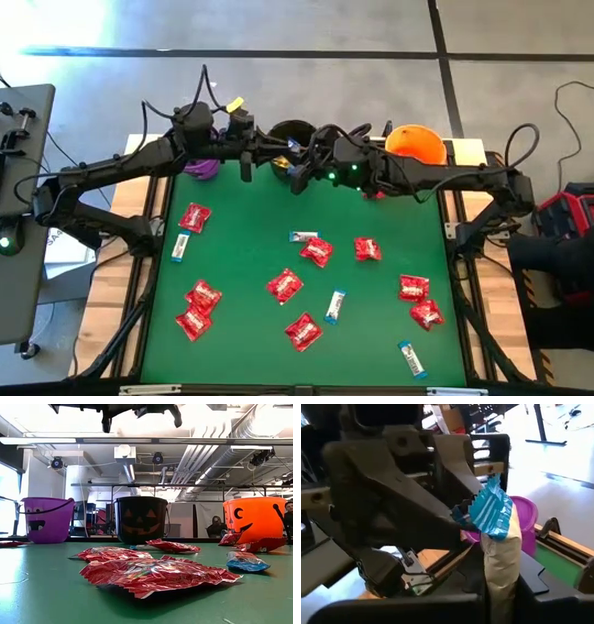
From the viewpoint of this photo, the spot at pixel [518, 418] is 12 feet away.
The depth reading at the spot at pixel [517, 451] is 11 feet.
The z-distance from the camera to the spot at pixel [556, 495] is 7 feet.
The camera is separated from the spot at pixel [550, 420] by 12 feet.
